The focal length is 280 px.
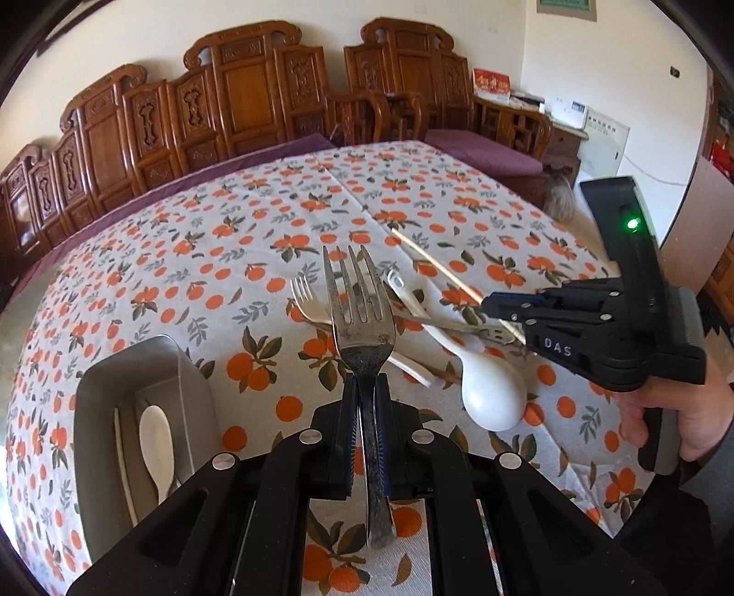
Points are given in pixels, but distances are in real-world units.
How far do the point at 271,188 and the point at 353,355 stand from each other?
442 millimetres

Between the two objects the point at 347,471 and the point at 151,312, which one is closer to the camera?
the point at 347,471

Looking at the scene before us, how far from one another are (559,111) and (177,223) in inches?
77.44

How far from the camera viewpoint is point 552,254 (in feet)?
1.07

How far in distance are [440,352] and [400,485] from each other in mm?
172

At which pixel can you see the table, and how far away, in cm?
[184, 257], 32.6 cm

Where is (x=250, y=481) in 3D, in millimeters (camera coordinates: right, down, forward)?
(-33, 48, 65)

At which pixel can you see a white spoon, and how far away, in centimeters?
[158,440], 15.2 centimeters

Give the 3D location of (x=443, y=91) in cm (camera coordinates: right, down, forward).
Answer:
(40.6, -116.4, 110.7)

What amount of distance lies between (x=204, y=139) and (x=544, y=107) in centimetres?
189.8

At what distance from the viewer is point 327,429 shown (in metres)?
0.09

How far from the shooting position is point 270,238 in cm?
34.2

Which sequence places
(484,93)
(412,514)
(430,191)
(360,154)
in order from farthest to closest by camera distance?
1. (484,93)
2. (360,154)
3. (430,191)
4. (412,514)

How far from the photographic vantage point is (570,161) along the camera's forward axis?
1.14 meters

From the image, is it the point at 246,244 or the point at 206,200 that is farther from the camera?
the point at 206,200

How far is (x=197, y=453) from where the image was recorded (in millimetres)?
125

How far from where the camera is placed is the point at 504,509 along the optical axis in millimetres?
51

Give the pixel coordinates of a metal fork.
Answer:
[360,312]

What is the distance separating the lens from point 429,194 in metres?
0.42

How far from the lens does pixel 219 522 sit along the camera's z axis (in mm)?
44
